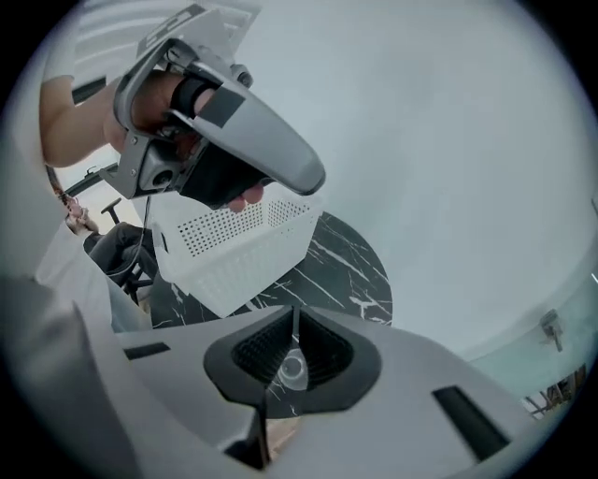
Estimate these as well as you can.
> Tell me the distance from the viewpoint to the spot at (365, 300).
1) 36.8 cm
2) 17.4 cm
1
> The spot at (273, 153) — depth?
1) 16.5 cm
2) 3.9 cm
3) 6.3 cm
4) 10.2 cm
3
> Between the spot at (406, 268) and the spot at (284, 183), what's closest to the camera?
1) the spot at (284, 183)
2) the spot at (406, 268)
1
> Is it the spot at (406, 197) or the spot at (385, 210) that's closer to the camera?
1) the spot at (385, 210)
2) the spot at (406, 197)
2
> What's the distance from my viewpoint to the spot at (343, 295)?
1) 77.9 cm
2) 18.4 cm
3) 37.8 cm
3
